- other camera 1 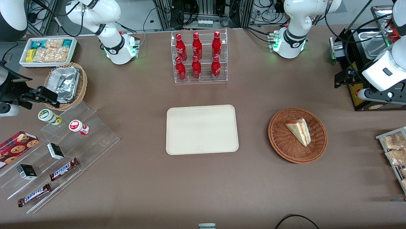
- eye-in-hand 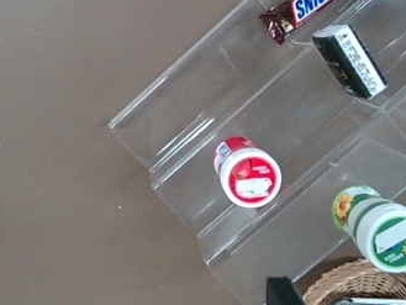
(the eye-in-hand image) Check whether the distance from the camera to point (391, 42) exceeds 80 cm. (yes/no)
No.
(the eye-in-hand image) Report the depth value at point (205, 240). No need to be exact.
56 cm from the camera.
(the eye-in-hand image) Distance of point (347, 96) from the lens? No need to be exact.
Estimated at 60 cm.
